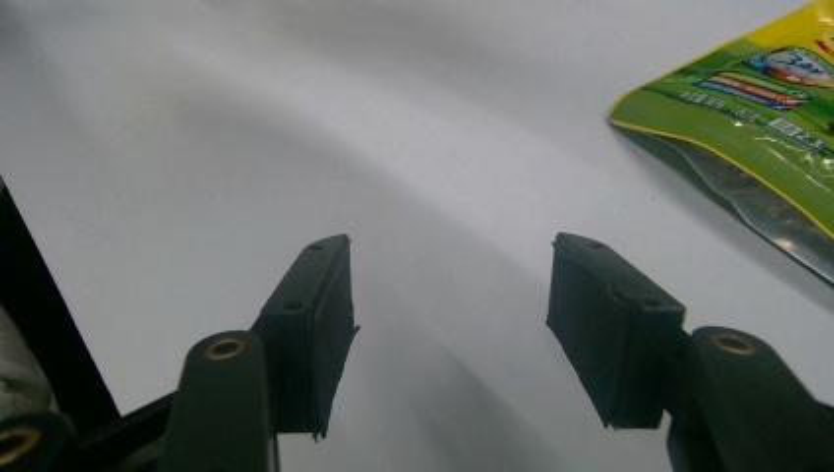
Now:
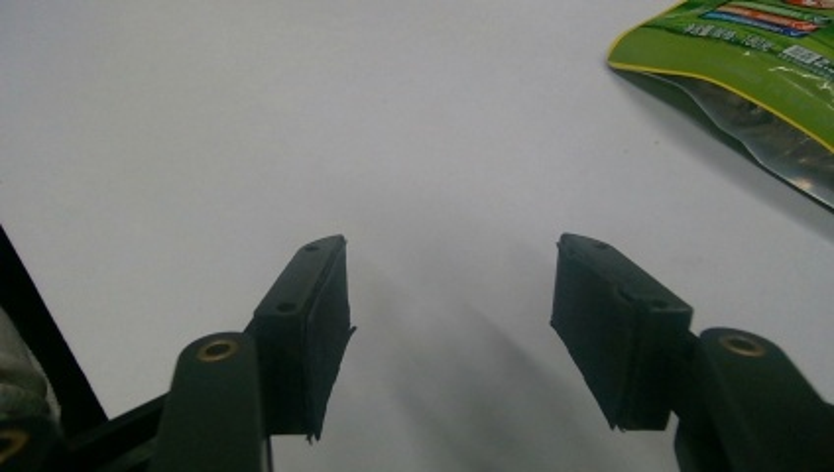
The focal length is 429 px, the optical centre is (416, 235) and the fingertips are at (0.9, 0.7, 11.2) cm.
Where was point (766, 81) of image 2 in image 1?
[752, 150]
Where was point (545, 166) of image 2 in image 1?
[549, 214]
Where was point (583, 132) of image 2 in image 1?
[585, 185]
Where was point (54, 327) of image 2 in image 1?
[72, 328]
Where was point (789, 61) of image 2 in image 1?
[774, 133]
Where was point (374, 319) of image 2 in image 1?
[379, 329]
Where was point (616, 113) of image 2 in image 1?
[616, 168]
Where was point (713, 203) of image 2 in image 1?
[703, 258]
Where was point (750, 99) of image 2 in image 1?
[738, 165]
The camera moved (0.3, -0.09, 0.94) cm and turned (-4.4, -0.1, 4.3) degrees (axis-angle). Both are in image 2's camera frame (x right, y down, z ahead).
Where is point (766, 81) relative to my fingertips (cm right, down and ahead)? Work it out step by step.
In image 1: (752, 150)
Lens distortion: small, but the point shifts too little to triangulate reliably
Depth ≈ 13.9 cm
Right of the camera ≈ 11.5 cm
Down from the camera ≈ -5.1 cm
From the fingertips = (right, down, depth) - fingertips = (11.5, -5.1, 13.9) - (0.9, 0.7, 11.2) = (10.6, -5.8, 2.7) cm
Between the fingers? no
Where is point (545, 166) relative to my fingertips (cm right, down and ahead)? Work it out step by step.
In image 1: (549, 214)
Lens distortion: small
Corrected for the turn = (549, 214) rotated by (4.4, 0.1, -4.3) degrees = (548, 171)
Disparity in y = 171 - 166 = 5 px, too small to triangulate
Depth ≈ 15.7 cm
Right of the camera = (x - centre x) * depth / focal length = (545 - 416) * 15.7 / 429 = 4.7 cm
Down from the camera = (y - centre y) * depth / focal length = (166 - 235) * 15.7 / 429 = -2.5 cm
From the fingertips = (right, down, depth) - fingertips = (4.7, -2.5, 15.7) - (0.9, 0.7, 11.2) = (3.8, -3.2, 4.5) cm
Between the fingers? no
